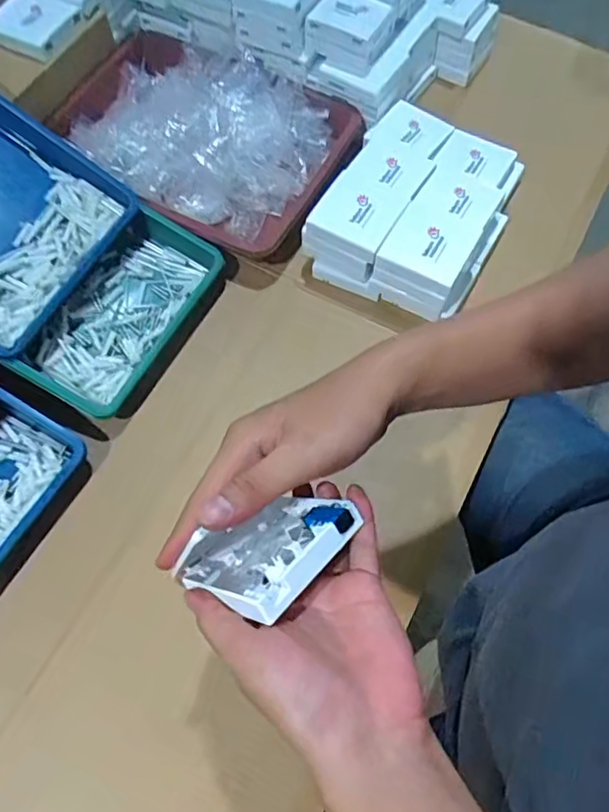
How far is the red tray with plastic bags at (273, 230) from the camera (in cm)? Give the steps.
Edge pixels: (98, 65), (319, 199)
Physical size ≈ 32.5 cm
Size in pixels = √((319 - 98)² + (199 - 65)²) = 258 px
Focal length ≈ 570 px
Distance = focal length × physical size / size in pixels = 570 × 32.5 / 258 = 71.8 cm
